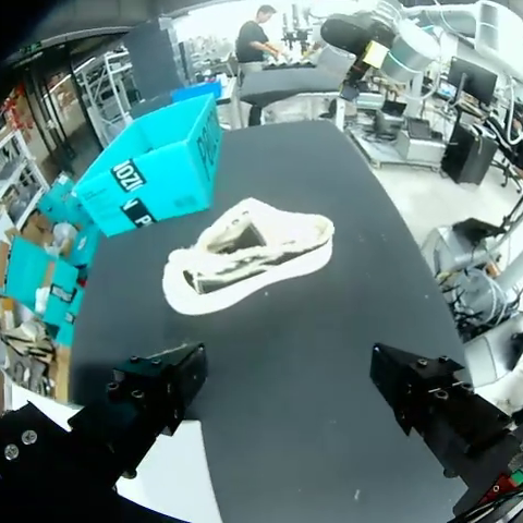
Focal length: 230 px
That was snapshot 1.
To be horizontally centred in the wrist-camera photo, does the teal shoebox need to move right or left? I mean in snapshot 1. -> right
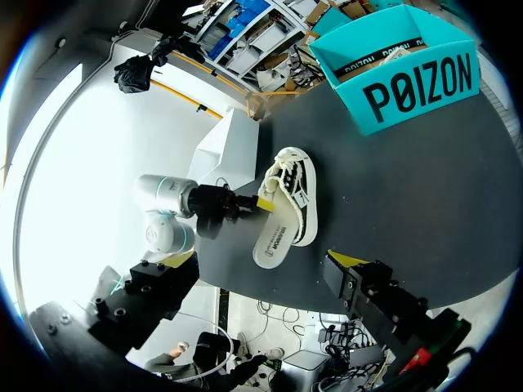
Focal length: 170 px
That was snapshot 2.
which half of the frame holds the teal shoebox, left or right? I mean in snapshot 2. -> right
